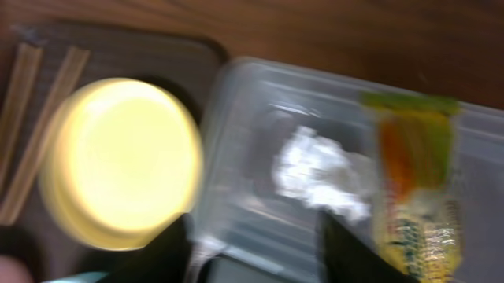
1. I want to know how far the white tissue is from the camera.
The camera is 21.4cm from the white tissue.
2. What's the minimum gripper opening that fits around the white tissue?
The white tissue: about 5.7cm.
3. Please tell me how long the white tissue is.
My estimate is 8.5cm.
